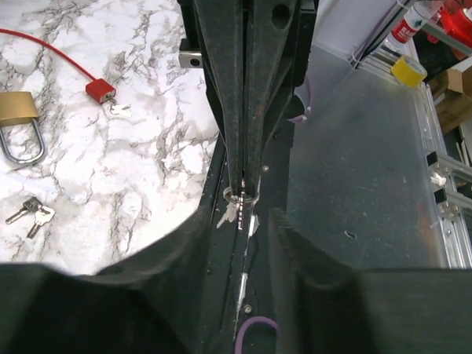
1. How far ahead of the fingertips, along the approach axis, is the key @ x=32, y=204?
Moving straight along its axis, the tool tip reaches the level of the key @ x=32, y=204 after 0.138 metres.
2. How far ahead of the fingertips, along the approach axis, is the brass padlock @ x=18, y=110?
Moving straight along its axis, the tool tip reaches the level of the brass padlock @ x=18, y=110 after 0.258 metres.
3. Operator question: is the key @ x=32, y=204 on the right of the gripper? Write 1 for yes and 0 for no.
0
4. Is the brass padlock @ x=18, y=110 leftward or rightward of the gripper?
For alignment with the brass padlock @ x=18, y=110, the direction of travel is left.
